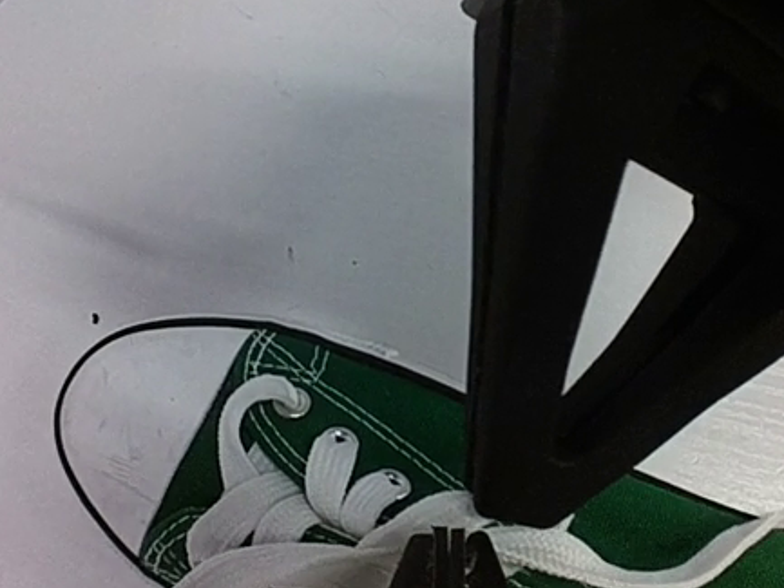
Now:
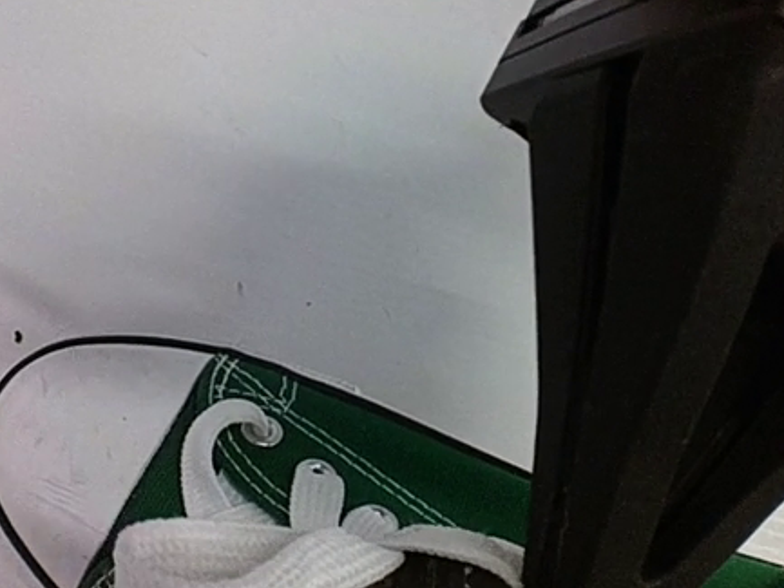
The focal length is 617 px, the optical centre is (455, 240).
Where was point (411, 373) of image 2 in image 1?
[453, 326]
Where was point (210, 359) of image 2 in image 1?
[249, 335]
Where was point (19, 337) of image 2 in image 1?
[96, 319]
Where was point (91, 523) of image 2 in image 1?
[146, 494]
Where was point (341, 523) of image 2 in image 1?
[348, 490]
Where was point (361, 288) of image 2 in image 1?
[405, 242]
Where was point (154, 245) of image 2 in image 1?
[211, 216]
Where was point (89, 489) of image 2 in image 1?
[145, 464]
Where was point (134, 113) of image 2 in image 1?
[187, 86]
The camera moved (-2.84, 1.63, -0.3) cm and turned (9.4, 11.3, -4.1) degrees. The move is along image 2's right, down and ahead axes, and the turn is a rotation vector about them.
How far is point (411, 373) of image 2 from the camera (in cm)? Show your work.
Match in image 1: (453, 326)
Lens distortion: small
With the camera's turn undone = (453, 326) rotated by (-9.4, -11.3, 4.1) degrees = (317, 431)
Disparity in x = 317 - 411 = -94 px
Pixels from centre = 317 - 455 = -138 px
Depth = (focal length * move right - pixels from centre * move ahead) / disparity = (617 * (-2.84) - (-138) * (-0.3)) / (-94) = (-1752.28 - 41.4) / (-94) = -1793.68 / (-94) = 19.1 cm
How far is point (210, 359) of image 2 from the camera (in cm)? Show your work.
Match in image 1: (249, 335)
Lens distortion: too large to triangulate
Estimated depth ~ 14.6 cm
